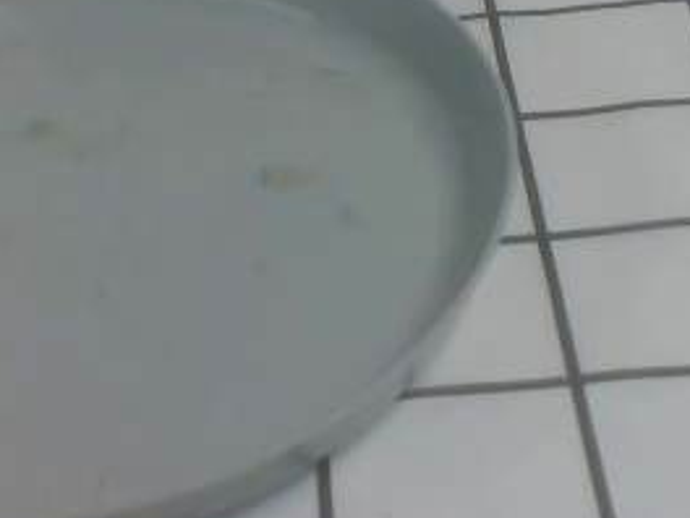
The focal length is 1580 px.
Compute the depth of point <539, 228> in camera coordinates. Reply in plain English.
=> Point <539, 228> has a depth from the camera of 32.6 cm.
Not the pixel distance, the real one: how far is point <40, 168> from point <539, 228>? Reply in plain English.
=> The segment joining point <40, 168> and point <539, 228> has a length of 11.1 cm.
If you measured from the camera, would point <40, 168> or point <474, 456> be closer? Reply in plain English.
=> Between point <40, 168> and point <474, 456>, the lens is nearest to point <474, 456>.
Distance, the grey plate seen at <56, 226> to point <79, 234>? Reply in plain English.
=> The distance from the grey plate seen at <56, 226> to point <79, 234> is 0.6 cm.
